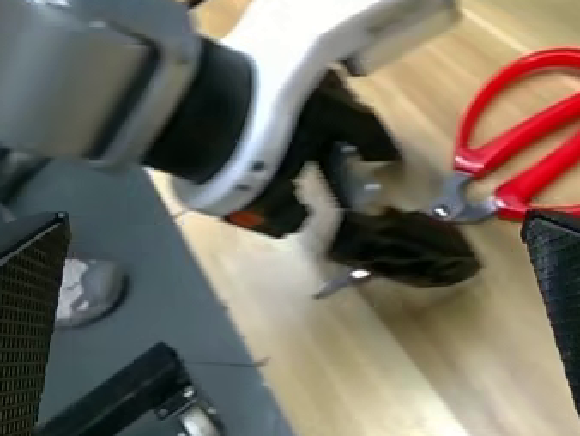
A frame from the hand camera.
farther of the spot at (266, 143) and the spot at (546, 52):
spot at (546, 52)
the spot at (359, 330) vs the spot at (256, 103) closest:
spot at (256, 103)
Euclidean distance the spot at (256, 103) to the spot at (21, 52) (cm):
8
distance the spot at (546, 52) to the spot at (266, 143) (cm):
18
